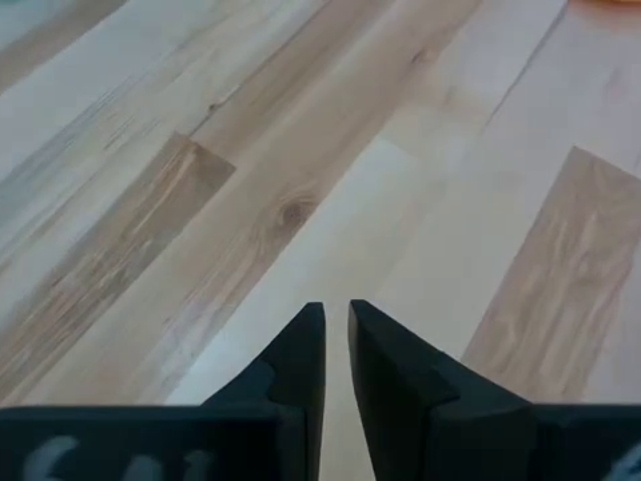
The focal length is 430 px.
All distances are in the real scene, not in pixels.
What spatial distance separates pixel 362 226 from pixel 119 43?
0.562 ft

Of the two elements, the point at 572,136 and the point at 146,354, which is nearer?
the point at 146,354

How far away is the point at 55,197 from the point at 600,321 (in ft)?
0.805

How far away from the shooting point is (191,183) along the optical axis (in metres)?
0.199

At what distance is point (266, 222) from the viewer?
194 millimetres

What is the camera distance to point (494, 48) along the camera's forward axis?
0.259 metres

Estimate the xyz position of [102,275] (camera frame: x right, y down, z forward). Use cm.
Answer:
(-9.2, 1.5, 17.6)

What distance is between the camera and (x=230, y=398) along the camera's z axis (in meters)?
0.059

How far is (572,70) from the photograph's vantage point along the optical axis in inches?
10.11

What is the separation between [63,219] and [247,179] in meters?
0.084

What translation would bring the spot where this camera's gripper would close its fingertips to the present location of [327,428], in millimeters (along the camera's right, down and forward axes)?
(-1, 49, 49)

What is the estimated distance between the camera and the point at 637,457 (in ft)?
0.121

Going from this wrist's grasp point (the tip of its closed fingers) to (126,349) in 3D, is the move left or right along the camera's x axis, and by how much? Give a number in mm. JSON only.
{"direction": "left", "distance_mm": 79}

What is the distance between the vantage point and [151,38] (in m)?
0.238

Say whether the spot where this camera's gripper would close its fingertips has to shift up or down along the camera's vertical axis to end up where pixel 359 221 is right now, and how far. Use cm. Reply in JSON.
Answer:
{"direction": "up", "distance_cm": 2.9}

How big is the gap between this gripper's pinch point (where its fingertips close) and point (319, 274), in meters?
0.076

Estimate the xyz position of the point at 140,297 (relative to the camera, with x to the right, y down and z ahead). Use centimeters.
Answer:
(-7.4, 2.3, 17.3)

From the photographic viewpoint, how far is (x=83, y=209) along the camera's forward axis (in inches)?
7.41

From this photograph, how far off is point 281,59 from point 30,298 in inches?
6.81

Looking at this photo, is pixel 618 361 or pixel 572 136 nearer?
pixel 618 361

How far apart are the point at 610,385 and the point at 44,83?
29.8cm

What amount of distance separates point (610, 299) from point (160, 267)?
195 mm

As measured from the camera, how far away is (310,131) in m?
0.219

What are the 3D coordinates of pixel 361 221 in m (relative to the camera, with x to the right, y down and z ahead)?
(0.018, -0.009, 0.199)
